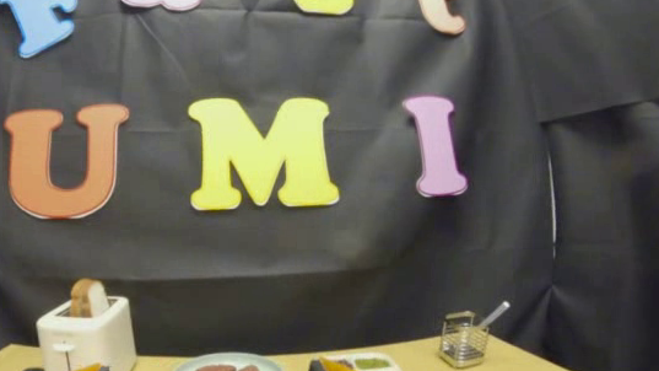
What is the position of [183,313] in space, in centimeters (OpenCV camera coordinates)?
(-30.7, 32.3, 79.2)

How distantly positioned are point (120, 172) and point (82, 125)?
0.169m

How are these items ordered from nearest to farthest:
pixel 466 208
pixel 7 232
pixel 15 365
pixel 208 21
pixel 15 365, pixel 7 232, pixel 208 21, pixel 466 208

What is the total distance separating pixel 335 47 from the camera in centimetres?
103.8

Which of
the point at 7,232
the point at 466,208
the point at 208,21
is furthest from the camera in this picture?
the point at 466,208

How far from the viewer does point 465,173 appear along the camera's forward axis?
109.0 cm

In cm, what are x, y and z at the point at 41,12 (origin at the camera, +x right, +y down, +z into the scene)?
(-73.8, -58.4, 80.5)

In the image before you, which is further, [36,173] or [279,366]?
[36,173]

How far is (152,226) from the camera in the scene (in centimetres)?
80.9

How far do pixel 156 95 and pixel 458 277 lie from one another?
940 mm

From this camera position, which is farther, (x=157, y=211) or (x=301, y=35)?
(x=301, y=35)

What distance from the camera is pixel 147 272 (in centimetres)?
78.4

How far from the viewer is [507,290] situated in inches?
42.92

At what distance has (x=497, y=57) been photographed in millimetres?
1202

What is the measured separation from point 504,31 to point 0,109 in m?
1.583

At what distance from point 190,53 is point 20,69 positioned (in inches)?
18.07

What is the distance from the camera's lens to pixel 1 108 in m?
0.743

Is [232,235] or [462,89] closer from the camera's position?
[232,235]

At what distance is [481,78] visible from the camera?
115.4cm

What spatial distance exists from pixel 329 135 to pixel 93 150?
0.562 metres

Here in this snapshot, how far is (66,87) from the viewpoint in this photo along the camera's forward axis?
2.652 feet

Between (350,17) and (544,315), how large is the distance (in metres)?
1.185

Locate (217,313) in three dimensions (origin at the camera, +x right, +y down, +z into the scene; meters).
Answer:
(-0.234, 0.324, 0.816)
